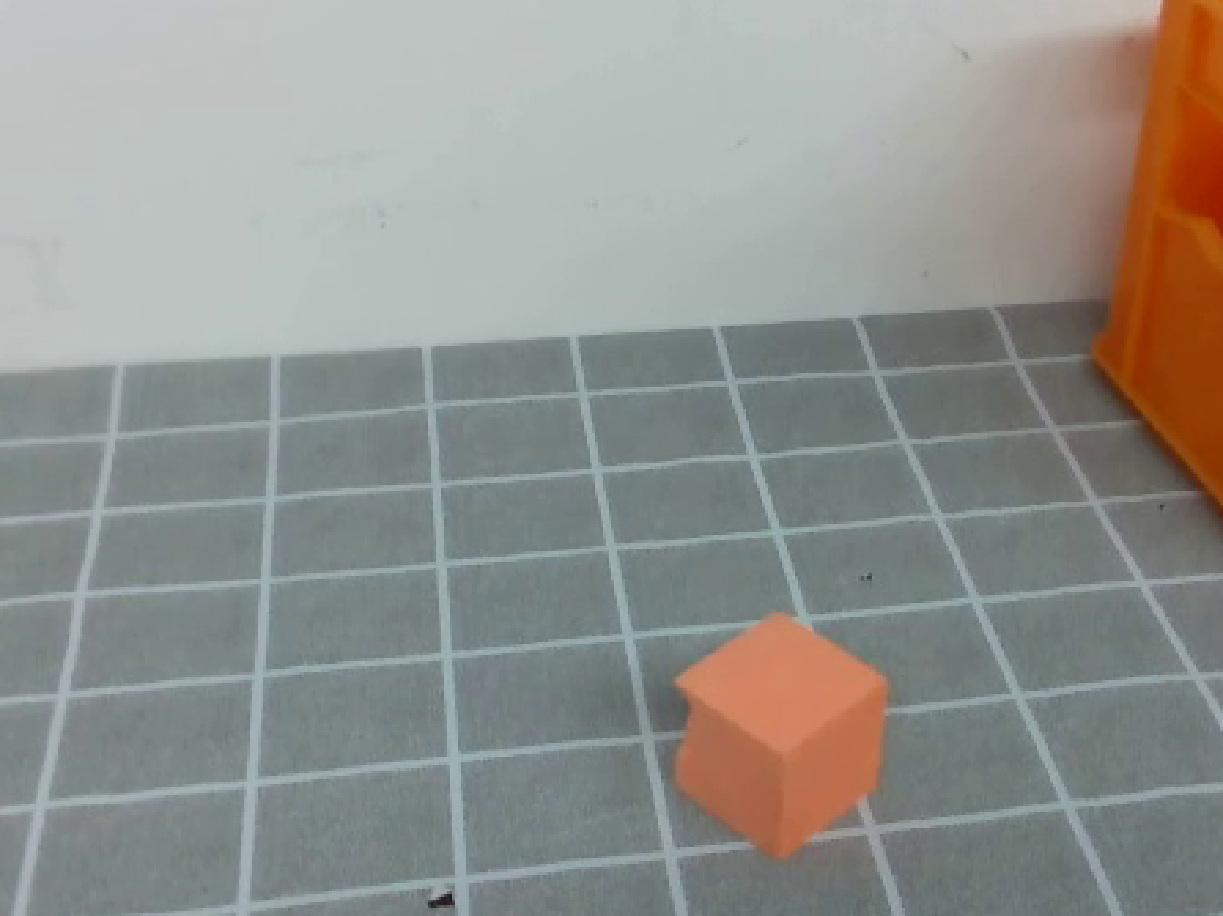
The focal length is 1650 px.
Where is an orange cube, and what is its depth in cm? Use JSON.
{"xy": [782, 728], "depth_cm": 37.6}
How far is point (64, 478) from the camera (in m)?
0.512
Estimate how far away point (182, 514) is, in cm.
49.7
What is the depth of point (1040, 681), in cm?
44.5
